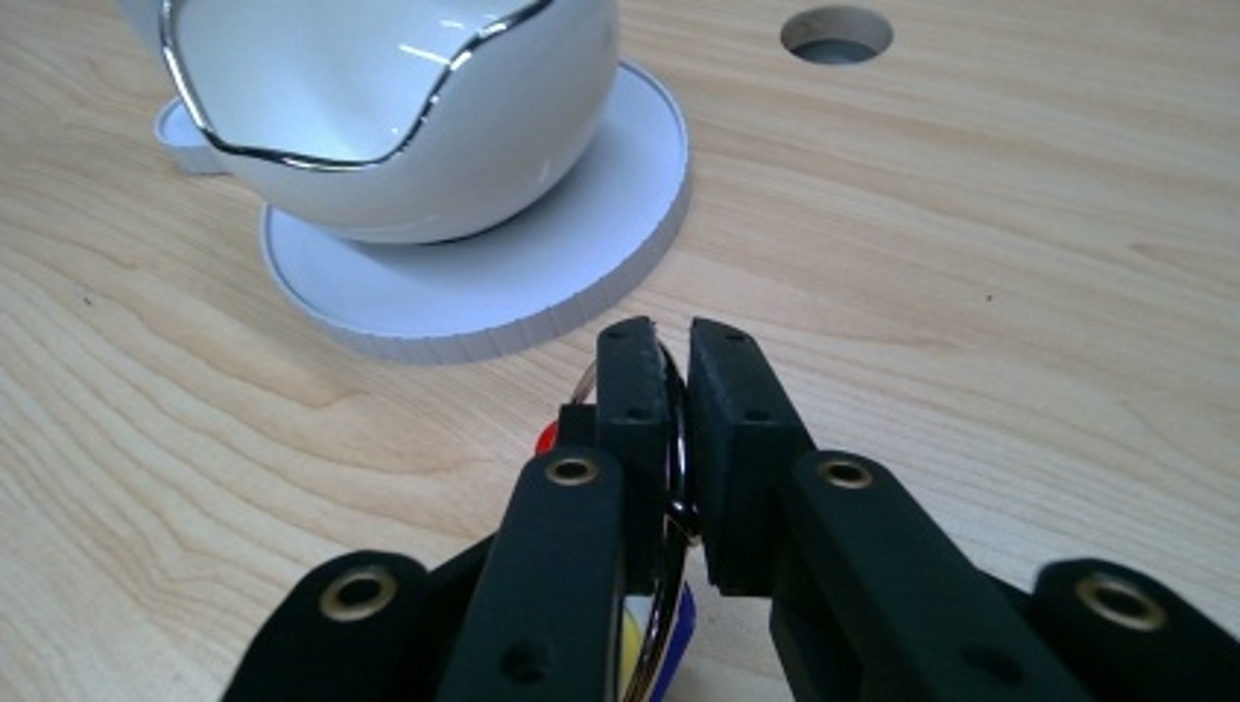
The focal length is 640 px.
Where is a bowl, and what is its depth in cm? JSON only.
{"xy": [407, 153], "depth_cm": 16.2}
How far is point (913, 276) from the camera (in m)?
0.209
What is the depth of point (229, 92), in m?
0.205
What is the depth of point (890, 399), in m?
0.186
